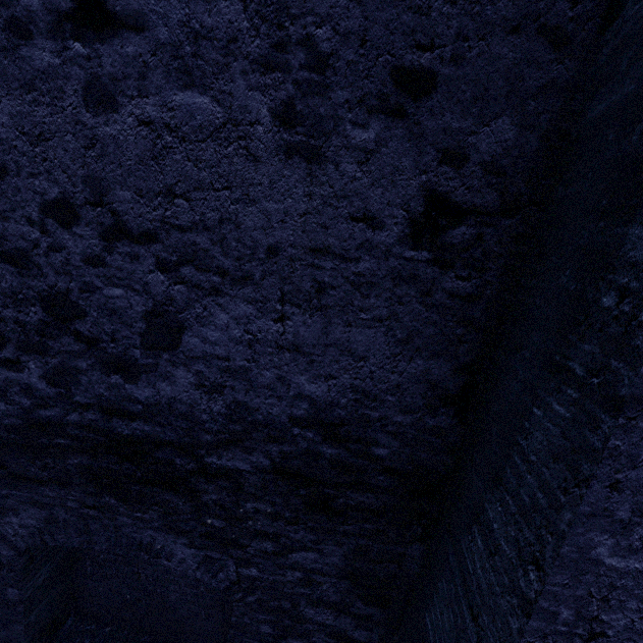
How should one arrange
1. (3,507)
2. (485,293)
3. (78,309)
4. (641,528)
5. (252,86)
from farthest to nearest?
(3,507)
(78,309)
(485,293)
(252,86)
(641,528)

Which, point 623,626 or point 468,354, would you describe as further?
point 468,354

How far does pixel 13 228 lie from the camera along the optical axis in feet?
5.24

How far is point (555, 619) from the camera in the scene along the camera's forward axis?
1.07m

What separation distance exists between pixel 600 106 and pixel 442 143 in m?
0.56

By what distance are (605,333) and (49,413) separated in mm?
2603

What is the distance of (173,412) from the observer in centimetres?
181

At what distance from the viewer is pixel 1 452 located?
1.93 metres

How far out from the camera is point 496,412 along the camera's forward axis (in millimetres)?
1528

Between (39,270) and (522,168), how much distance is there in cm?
236

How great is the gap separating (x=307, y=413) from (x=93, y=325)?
122 cm

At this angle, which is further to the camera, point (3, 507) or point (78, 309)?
point (3, 507)

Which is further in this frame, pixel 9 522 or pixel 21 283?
pixel 9 522

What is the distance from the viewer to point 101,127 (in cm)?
147

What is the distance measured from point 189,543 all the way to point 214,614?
119 cm

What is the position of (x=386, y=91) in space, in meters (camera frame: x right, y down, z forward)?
(0.28, -0.98, 1.39)

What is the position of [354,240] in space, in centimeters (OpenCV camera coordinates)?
(16, -38, 155)

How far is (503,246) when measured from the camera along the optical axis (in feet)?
5.01

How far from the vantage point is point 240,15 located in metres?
1.34

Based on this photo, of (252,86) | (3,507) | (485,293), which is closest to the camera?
(252,86)

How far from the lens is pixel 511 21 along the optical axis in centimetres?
131

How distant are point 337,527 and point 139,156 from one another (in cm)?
225

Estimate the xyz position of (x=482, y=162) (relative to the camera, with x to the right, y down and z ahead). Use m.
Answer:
(0.71, -0.70, 1.44)
